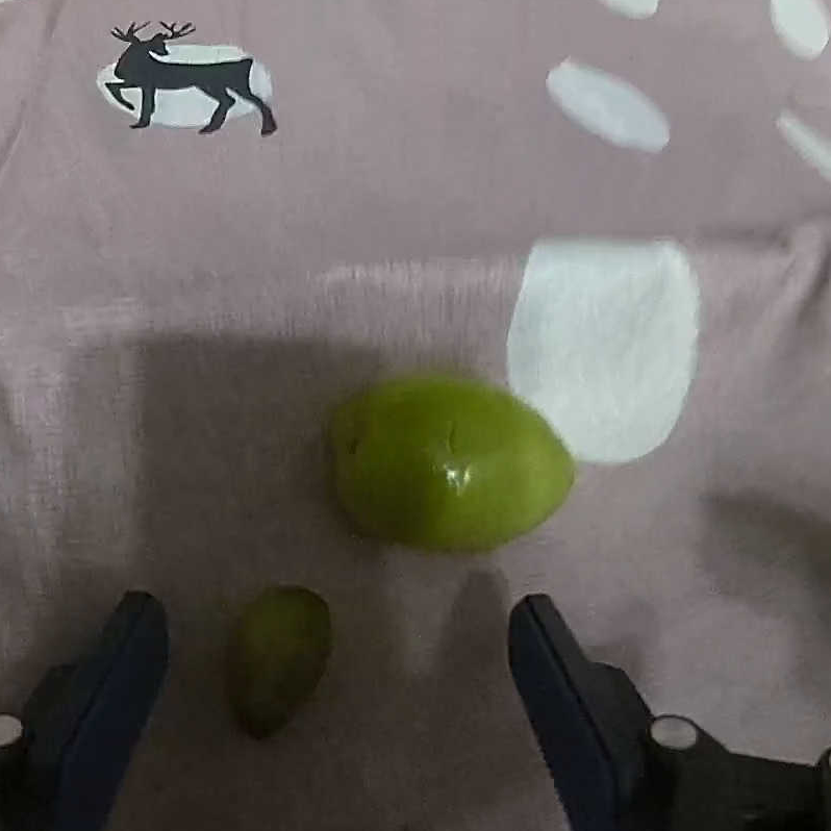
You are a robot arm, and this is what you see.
Operator: Judging by the image, how wide do you think the larger light green fruit @ <441, 464> is?
Robot: about 3.4 cm
Operator: Before I go further, how long is the larger light green fruit @ <441, 464>?
Robot: about 5.0 cm
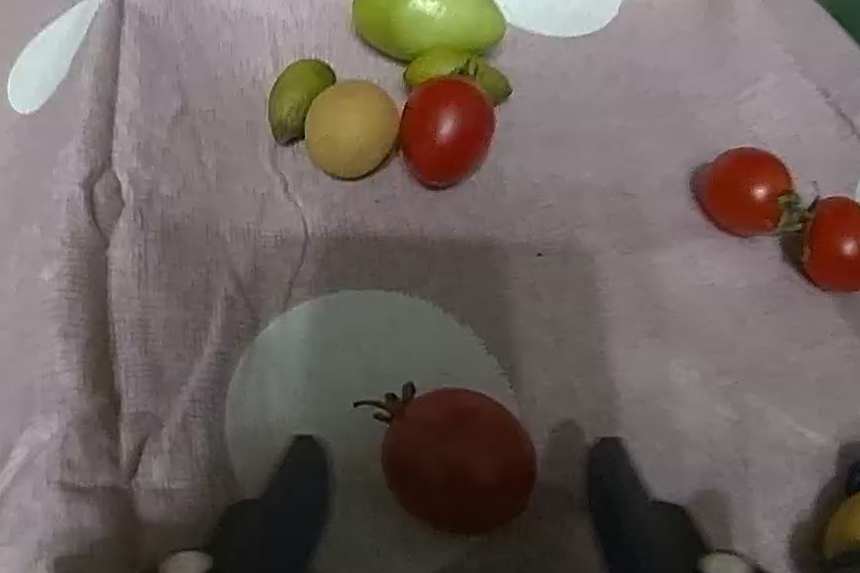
Operator: Judging by the image, how wide do you think the red tomato @ <445, 125> is?
Robot: about 2.8 cm
